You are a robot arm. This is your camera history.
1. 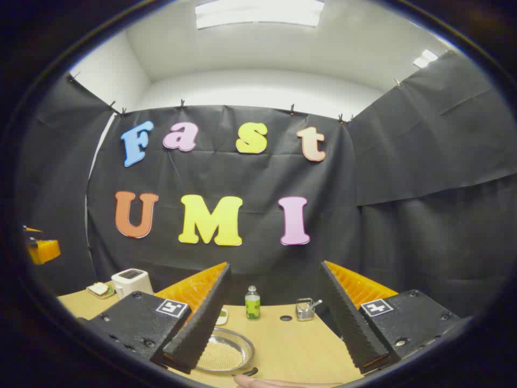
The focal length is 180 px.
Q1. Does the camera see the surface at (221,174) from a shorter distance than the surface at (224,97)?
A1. Yep

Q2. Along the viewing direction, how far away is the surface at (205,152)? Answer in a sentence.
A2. The estimated depth of the surface at (205,152) from the camera is 103.2 centimeters.

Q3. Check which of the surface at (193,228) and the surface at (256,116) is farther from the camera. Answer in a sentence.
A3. As for the surface at (193,228) and the surface at (256,116), the farther away is the surface at (256,116).

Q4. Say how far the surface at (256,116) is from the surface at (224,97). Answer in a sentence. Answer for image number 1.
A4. Going straight from the surface at (256,116) to the surface at (224,97) covers 39.3 centimeters.

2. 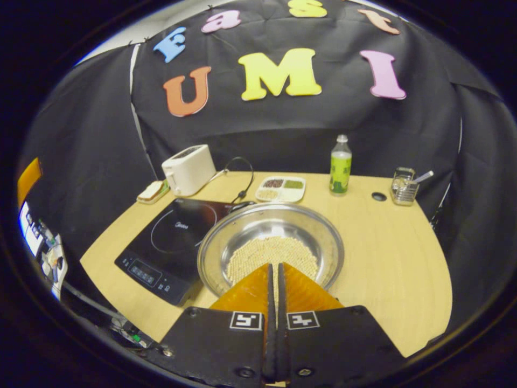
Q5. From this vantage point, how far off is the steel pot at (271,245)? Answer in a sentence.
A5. The steel pot at (271,245) appears at a camera distance of 37.4 centimeters.

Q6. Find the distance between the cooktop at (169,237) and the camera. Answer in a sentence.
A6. The cooktop at (169,237) appears at a camera distance of 37.6 centimeters.

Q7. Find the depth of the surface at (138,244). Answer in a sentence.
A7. The depth at the surface at (138,244) is 35.2 centimeters.

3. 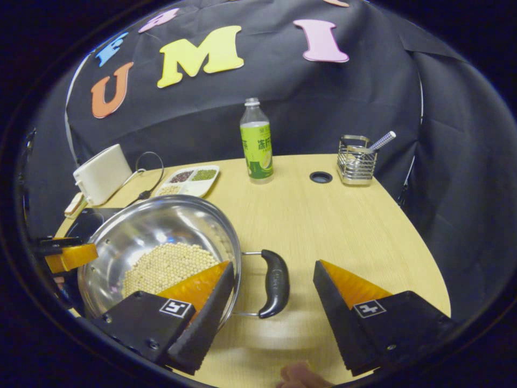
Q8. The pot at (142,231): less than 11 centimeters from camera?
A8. Nope

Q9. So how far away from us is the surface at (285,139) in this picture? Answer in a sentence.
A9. The distance from the camera to the surface at (285,139) is 60.7 centimeters.

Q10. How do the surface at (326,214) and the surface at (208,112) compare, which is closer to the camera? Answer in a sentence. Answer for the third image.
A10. Of the surface at (326,214) and the surface at (208,112), the shallower in depth is the surface at (326,214).

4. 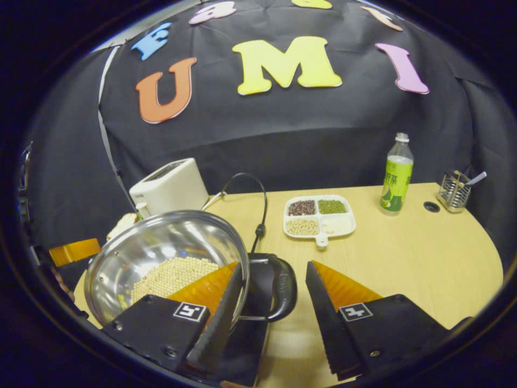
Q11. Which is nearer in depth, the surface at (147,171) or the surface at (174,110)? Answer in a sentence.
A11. The surface at (147,171) and the surface at (174,110) differ in depth, and the closer of them is the surface at (174,110).

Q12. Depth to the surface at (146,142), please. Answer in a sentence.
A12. The surface at (146,142) sits 61.6 centimeters from the camera.

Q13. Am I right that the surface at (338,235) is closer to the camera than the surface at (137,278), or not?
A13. Nope

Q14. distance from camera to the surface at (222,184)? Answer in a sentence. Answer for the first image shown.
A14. From where the picture was taken, the surface at (222,184) is about 99.3 centimeters away.

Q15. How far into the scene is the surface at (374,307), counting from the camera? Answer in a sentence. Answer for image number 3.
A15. Relative to the camera, the surface at (374,307) sits at a depth of 5.5 centimeters.

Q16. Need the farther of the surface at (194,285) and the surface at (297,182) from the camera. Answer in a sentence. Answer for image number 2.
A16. In terms of distance to the camera, between the surface at (194,285) and the surface at (297,182) the larger belongs to the surface at (297,182).

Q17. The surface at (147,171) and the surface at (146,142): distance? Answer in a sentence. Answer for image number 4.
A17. As the crow flies, the surface at (147,171) to the surface at (146,142) is 15.8 centimeters.

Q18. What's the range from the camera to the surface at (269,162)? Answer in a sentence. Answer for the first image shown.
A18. The surface at (269,162) is at a depth of 103.0 centimeters.

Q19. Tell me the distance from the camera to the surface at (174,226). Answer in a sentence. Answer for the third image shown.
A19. The z-distance from the camera to the surface at (174,226) is 25.4 centimeters.

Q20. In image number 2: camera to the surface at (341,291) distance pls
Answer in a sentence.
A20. Relative to the camera, the surface at (341,291) sits at a depth of 24.5 centimeters.

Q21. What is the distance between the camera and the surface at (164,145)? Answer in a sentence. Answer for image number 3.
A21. The estimated depth of the surface at (164,145) from the camera is 63.8 centimeters.

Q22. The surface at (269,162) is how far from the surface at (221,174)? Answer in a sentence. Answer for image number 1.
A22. Taking depth into account, the surface at (221,174) and the surface at (269,162) are 29.7 centimeters apart.

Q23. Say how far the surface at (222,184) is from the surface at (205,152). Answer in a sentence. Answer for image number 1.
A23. The estimated distance from the surface at (205,152) to the surface at (222,184) is 27.2 centimeters.

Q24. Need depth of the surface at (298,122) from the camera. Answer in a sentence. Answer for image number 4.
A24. The surface at (298,122) sits 53.4 centimeters from the camera.

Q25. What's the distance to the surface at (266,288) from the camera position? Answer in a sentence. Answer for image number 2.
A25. In camera coordinates, the surface at (266,288) has a depth of 10.1 centimeters.

